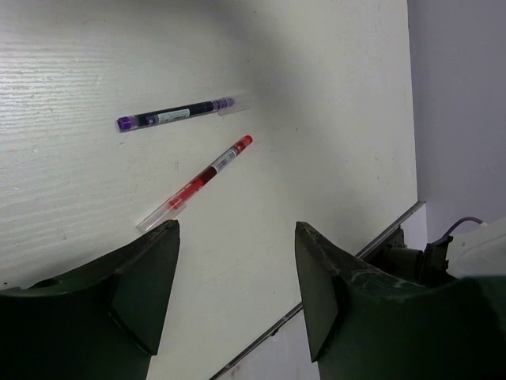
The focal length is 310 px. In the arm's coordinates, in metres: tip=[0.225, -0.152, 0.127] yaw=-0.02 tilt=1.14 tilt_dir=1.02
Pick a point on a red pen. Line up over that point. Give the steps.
Red pen: pixel (169, 210)
Spot straight below the gripper: (124, 216)
Gap right in the picture ≈ 0.034 m
Gap up in the picture ≈ 0.004 m
Picture right, in the arm's axes = (cos(yaw), sin(yaw)) = (cos(-0.02), sin(-0.02)) = (1.000, -0.020)
Picture up, in the arm's axes = (-sin(yaw), cos(yaw)) = (0.020, 1.000)
Move = gap right * picture right + gap up * picture up = 0.034 * (1.000, -0.020) + 0.004 * (0.020, 1.000) = (0.034, 0.003) m
New position = tip + move = (0.225, -0.152) + (0.034, 0.003) = (0.259, -0.149) m
Distance to move = sqrt(0.034^2 + 0.003^2) = 0.034 m
Lined up before moving (within 0.02 m)? 0.034 >= 0.02, so no
